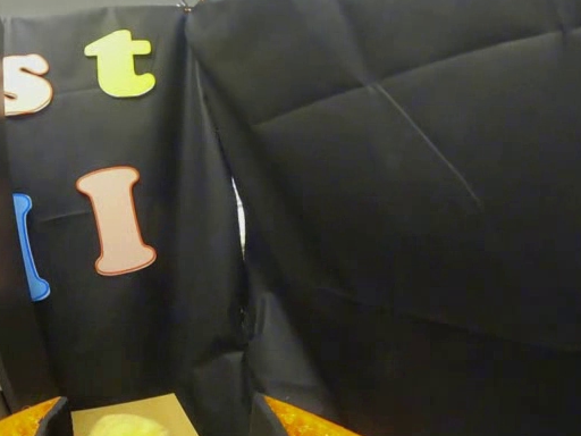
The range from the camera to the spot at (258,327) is 87.9 centimeters.
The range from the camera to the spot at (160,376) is 83.1 centimeters.
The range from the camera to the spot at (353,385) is 62.3 centimeters.
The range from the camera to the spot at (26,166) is 68.8 centimeters.
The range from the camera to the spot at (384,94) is 48.7 centimeters.
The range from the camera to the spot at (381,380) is 56.2 centimeters.
